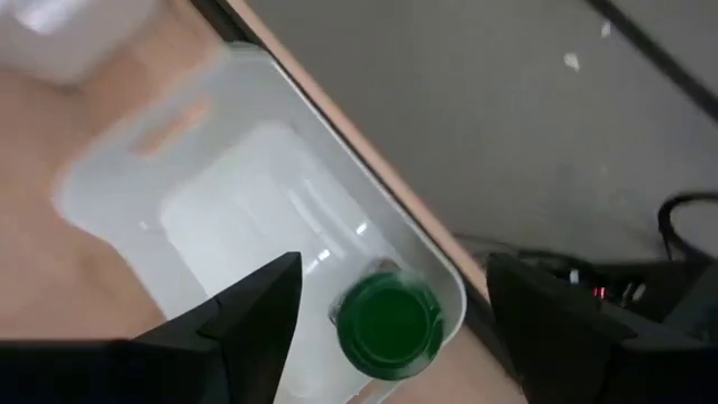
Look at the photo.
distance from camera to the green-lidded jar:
149 mm
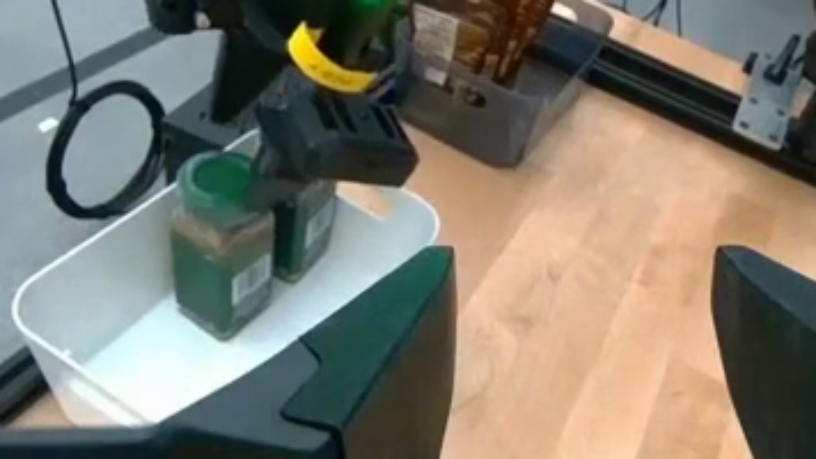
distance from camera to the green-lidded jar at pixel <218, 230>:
390 mm
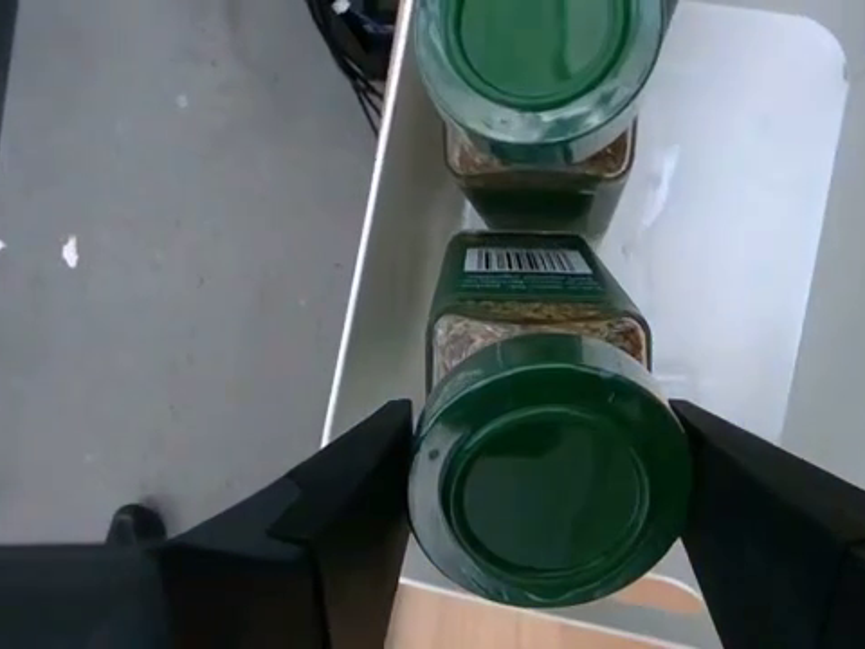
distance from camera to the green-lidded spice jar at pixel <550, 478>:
84 mm
